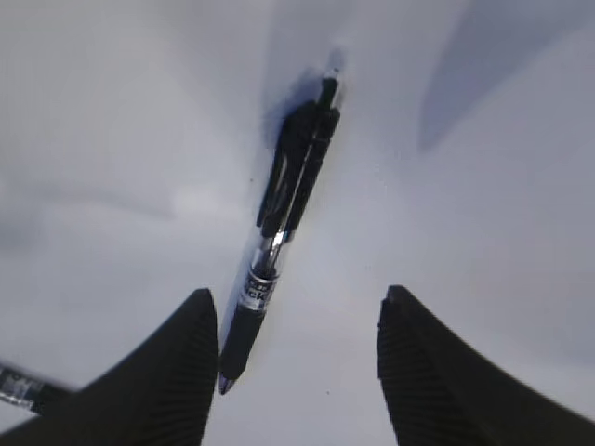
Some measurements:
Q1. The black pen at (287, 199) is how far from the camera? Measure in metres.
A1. ~0.151 metres

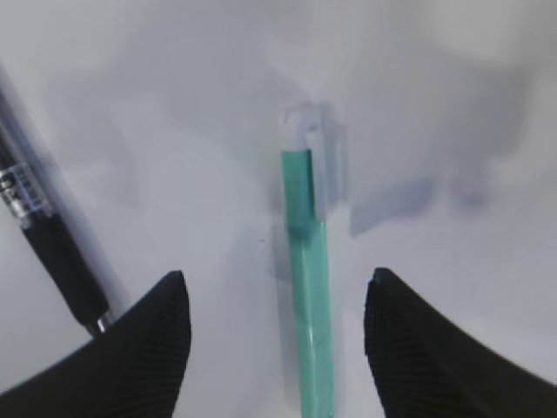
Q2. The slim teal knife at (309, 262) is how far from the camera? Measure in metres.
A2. ~0.144 metres

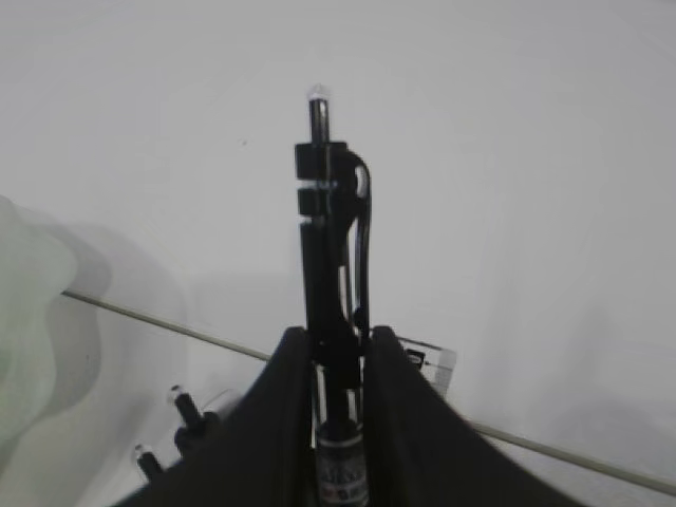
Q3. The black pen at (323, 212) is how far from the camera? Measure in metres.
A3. ~0.105 metres

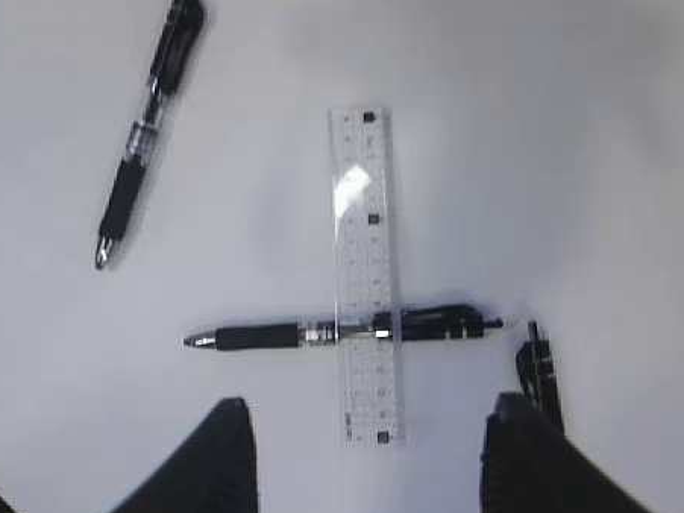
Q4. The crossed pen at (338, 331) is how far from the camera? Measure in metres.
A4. ~0.342 metres

